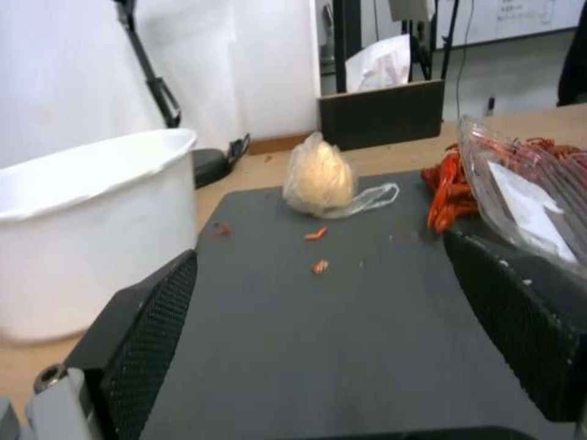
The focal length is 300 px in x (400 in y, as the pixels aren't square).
**Tell me the distance between the big white bowl near (79, 214) and the pale wad near (320, 176).**
About 22.7 centimeters apart.

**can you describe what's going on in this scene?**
a gripper with dark, textured fingers is open over a table with a dark grey mat on it. there's a big white tub on the left, a tied clear plastic bag with something pale yellow inside toward the back, and a pile of red crayfish-like things with clear plastic packaging on the right. a few small reddish bits are scattered on the mat, and there's a whiteboard in the background.

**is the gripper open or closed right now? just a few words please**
it's wide open

**How far off is pixel (175, 38) from pixel (374, 216)?**
I'd say 55.6 centimeters.

**What's the depth of the big white bowl near (79, 214) in this frame?**
Close to 21.1 centimeters.

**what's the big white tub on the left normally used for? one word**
holding

**Figure out the depth difference between pixel (518, 16) and the closer pixel (175, 38)**
Roughly 145.5 centimeters.

